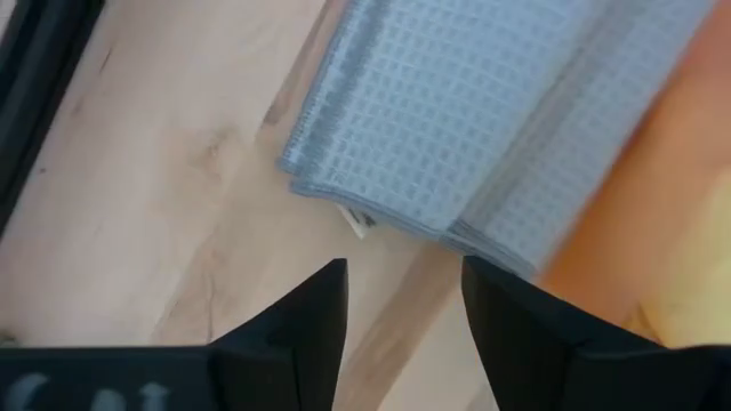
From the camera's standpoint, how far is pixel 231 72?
18.5 centimetres

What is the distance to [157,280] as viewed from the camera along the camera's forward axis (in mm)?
200

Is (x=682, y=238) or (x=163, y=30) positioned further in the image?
(x=163, y=30)

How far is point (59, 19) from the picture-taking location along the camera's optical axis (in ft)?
0.559

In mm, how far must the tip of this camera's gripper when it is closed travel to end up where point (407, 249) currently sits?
87

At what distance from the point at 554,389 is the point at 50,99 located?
240mm

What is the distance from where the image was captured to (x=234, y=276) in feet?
0.655

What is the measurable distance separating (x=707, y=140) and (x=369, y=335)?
0.184 metres

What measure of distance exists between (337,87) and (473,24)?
7.2cm

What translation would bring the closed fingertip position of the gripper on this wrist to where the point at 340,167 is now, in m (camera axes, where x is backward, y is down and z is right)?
(-0.071, -0.039, -0.024)

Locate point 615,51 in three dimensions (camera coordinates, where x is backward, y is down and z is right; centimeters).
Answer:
(-18.1, -7.8, 12.2)

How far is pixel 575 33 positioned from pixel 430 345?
0.176m

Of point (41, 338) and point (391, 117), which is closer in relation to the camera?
point (391, 117)

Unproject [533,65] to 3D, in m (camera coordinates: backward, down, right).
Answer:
(-0.179, -0.070, 0.080)

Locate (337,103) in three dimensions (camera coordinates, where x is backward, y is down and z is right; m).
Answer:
(-0.184, -0.052, -0.016)

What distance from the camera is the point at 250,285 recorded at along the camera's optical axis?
200 millimetres

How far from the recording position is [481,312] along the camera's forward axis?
90 millimetres

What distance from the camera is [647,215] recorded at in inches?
6.81

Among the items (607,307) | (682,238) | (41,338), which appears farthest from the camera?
(41,338)

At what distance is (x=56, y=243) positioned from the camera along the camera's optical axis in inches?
7.79

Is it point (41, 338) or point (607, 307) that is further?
point (41, 338)

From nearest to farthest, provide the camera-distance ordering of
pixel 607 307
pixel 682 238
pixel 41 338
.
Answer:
pixel 682 238
pixel 607 307
pixel 41 338

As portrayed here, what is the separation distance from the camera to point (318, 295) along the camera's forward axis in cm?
7.9

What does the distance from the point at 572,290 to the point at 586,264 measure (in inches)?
0.62

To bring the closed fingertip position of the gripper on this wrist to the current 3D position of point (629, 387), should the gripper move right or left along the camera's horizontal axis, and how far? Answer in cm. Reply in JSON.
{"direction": "right", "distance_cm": 2.3}

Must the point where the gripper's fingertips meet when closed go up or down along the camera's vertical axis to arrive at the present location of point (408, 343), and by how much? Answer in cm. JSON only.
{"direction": "down", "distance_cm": 5.5}

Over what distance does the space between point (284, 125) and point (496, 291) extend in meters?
0.142
